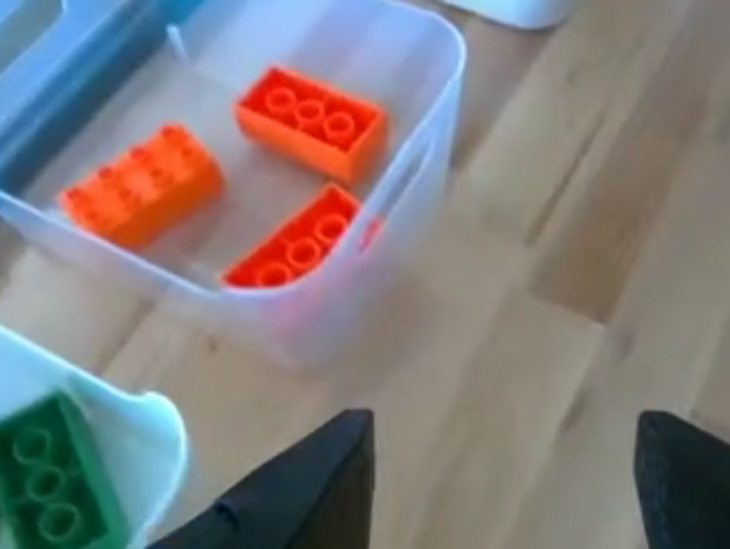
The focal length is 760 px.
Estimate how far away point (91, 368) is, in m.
0.317
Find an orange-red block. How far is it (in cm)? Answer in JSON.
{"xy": [291, 252], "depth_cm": 30.9}
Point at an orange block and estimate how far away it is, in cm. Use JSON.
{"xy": [147, 191], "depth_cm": 33.0}
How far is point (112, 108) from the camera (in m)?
0.383
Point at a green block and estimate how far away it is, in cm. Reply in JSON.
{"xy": [54, 489], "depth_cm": 27.5}
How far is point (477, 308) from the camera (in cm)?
32.5
